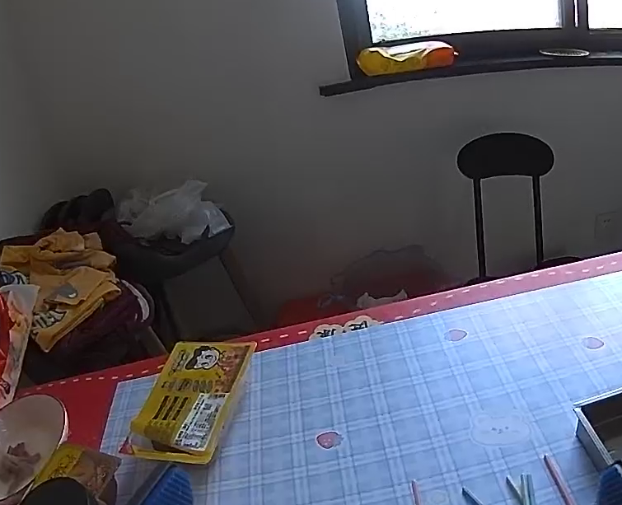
<question>Could you estimate how far the spot at pixel 592,502 is from the camera?</question>
<answer>It's about 381 millimeters away.</answer>
<question>Which of the spot at pixel 221,345 or the spot at pixel 183,177 is the shorter distance from the camera?</question>
<answer>Looks like the spot at pixel 221,345.</answer>
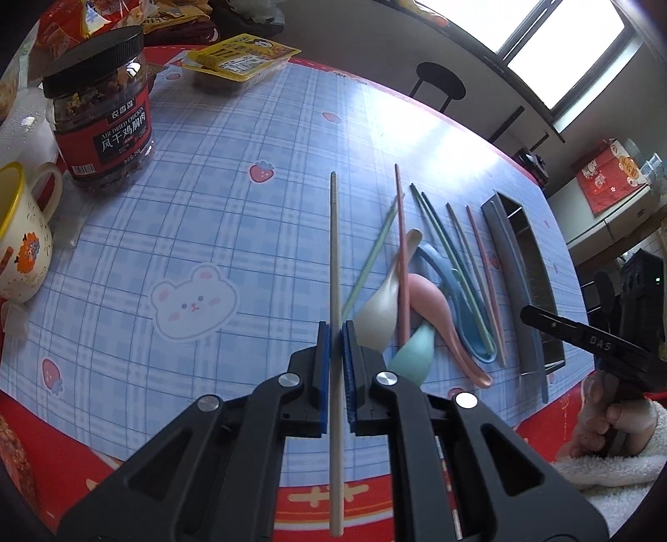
<question>Could you estimate how far the spot at pixel 460,342 is from the camera?</question>
<answer>It's about 226 millimeters away.</answer>
<question>Which of the spot at pixel 324,386 or the spot at pixel 475,382 is the shorter distance from the camera?</question>
<answer>Looks like the spot at pixel 324,386.</answer>
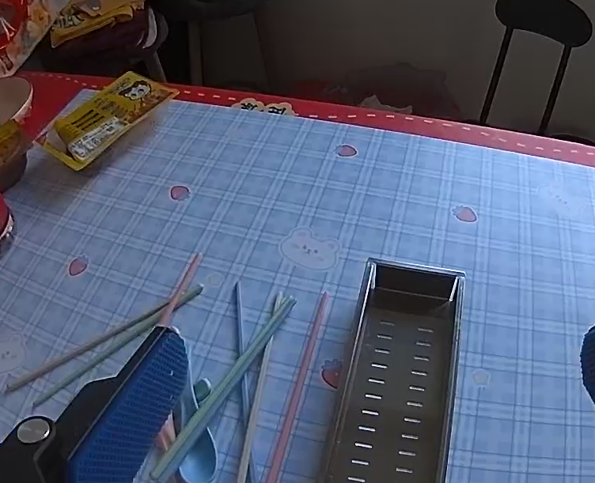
<question>Could you estimate how far the spot at pixel 46,269 is from the camera?</question>
<answer>It's about 536 millimeters away.</answer>
<question>Which of the spot at pixel 331,100 or the spot at pixel 29,394 is the shorter distance from the camera?</question>
<answer>Looks like the spot at pixel 29,394.</answer>
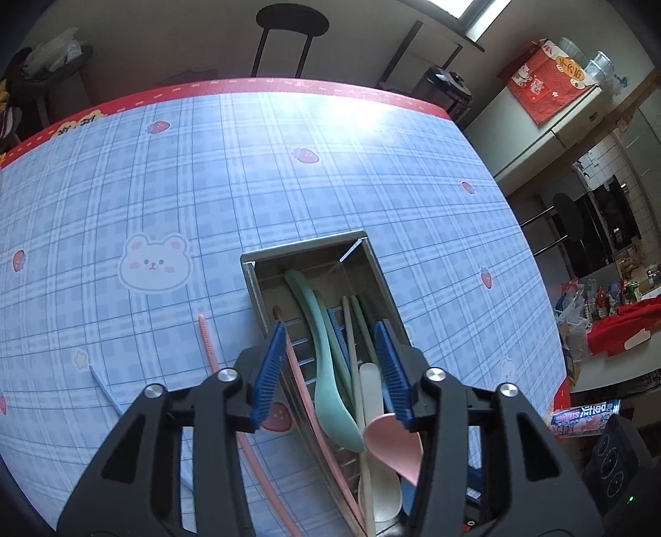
<question>Could you estimate how far the spot at pixel 228,351 is from the camera?</question>
<answer>It's about 167 millimeters away.</answer>
<question>Which of the spot at pixel 293,70 or the spot at pixel 438,134 is the shorter distance from the camera?</question>
<answer>Looks like the spot at pixel 438,134.</answer>
